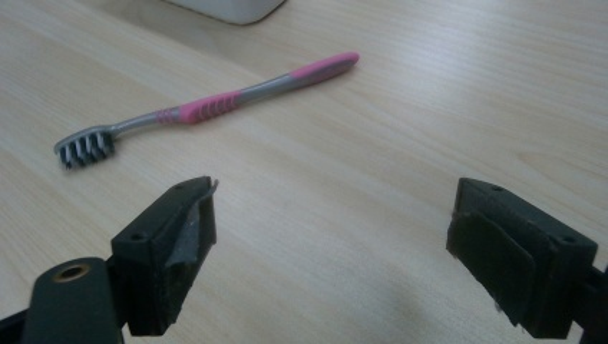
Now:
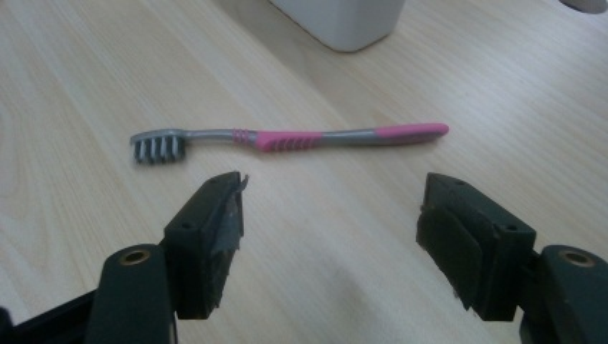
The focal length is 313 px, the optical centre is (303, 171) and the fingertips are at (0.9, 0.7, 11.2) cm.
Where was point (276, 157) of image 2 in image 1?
[205, 126]
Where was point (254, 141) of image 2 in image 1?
[178, 116]
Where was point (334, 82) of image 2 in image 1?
[246, 50]
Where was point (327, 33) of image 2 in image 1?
[227, 11]
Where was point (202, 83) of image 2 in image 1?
[118, 85]
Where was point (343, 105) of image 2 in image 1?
[258, 66]
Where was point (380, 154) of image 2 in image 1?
[303, 95]
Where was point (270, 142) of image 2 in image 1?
[193, 112]
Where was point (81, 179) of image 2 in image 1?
[13, 201]
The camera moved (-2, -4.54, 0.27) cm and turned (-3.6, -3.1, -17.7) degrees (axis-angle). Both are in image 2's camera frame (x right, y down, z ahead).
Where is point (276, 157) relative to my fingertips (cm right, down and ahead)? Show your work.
Same point in image 1: (205, 126)
Lens distortion: small
Without the rotation = (205, 126) rotated by (3.6, 3.1, 17.7) degrees = (243, 82)
Parallax in y = 82 - 157 = -75 px
Pixels from centre = 82 - 171 = -89 px
Depth = (focal length * move down - pixels from centre * move ahead) / parallax = (313 * (-4.54) - (-89) * 0.27) / (-75) = (-1421.02 - (-24.03)) / (-75) = -1396.99 / (-75) = 18.6 cm
Right of the camera = (x - centre x) * depth / focal length = (276 - 303) * 18.6 / 313 = -1.6 cm
Down from the camera = (y - centre y) * depth / focal length = (157 - 171) * 18.6 / 313 = -0.8 cm
Offset = (right, down, depth) - fingertips = (-1.6, -0.8, 18.6) - (0.9, 0.7, 11.2) = (-2.5, -1.5, 7.4) cm
Between the fingers? no
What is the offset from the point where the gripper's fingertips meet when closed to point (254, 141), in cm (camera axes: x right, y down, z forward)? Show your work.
Same point in image 1: (178, 116)
Lens distortion: small
Without the rotation = (178, 116) rotated by (3.6, 3.1, 17.7) degrees = (221, 64)
Parallax in y = 64 - 141 = -77 px
Pixels from centre = 64 - 171 = -107 px
Depth = (focal length * move down - pixels from centre * move ahead) / parallax = (313 * (-4.54) - (-107) * 0.27) / (-77) = (-1421.02 - (-28.89)) / (-77) = -1392.13 / (-77) = 18.1 cm
Right of the camera = (x - centre x) * depth / focal length = (254 - 303) * 18.1 / 313 = -2.8 cm
Down from the camera = (y - centre y) * depth / focal length = (141 - 171) * 18.1 / 313 = -1.7 cm
Offset = (right, down, depth) - fingertips = (-2.8, -1.7, 18.1) - (0.9, 0.7, 11.2) = (-3.7, -2.4, 6.9) cm
Between the fingers? no
